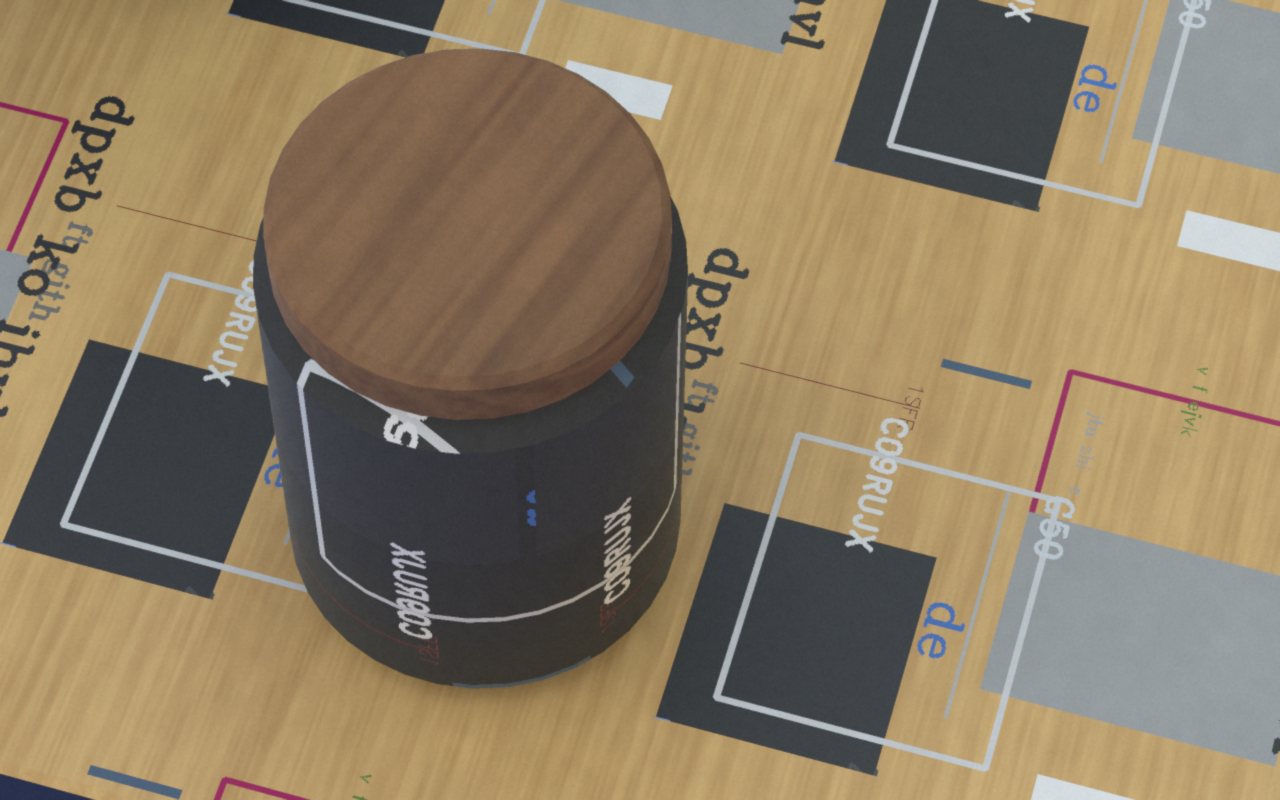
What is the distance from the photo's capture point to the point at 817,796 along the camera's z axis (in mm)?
841

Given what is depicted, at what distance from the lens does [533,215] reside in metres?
0.762

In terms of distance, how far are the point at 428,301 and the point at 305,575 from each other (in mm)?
119

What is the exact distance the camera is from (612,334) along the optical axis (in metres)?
0.751

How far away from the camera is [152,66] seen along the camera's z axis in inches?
36.89

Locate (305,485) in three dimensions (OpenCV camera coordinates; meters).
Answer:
(-0.069, 0.018, 0.805)

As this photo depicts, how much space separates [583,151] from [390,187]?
0.039 metres

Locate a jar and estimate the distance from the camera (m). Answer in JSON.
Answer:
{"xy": [475, 364], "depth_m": 0.745}

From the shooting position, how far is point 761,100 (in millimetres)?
933

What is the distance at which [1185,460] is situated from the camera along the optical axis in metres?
0.884

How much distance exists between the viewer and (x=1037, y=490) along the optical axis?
34.62 inches

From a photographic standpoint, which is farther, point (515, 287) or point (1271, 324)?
point (1271, 324)

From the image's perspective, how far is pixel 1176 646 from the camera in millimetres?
860

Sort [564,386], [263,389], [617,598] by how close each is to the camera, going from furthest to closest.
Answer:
[263,389] → [617,598] → [564,386]

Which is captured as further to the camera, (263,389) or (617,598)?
(263,389)

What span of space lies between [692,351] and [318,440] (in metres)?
0.143

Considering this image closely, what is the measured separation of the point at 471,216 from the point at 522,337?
29 mm

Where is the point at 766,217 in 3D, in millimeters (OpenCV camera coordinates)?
(30, -43, 916)
